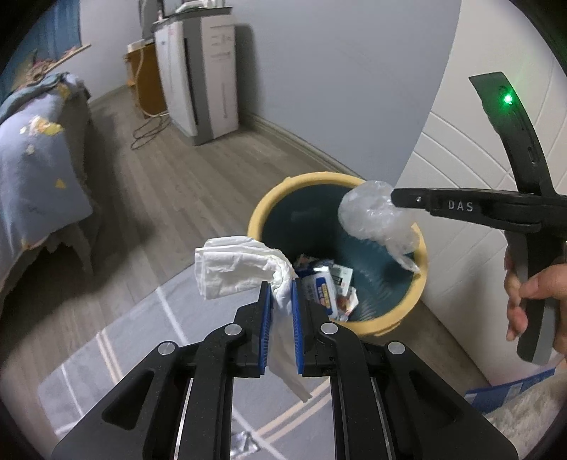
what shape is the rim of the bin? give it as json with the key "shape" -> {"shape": "round"}
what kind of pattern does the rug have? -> it's grey with pale lines crossing it like a grid.
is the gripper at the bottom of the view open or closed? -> closed, pinching something white
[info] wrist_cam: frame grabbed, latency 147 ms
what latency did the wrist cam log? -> the wrist cam logged a latency of 147 ms.
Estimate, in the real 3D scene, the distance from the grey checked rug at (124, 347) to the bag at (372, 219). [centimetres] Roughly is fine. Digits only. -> 34
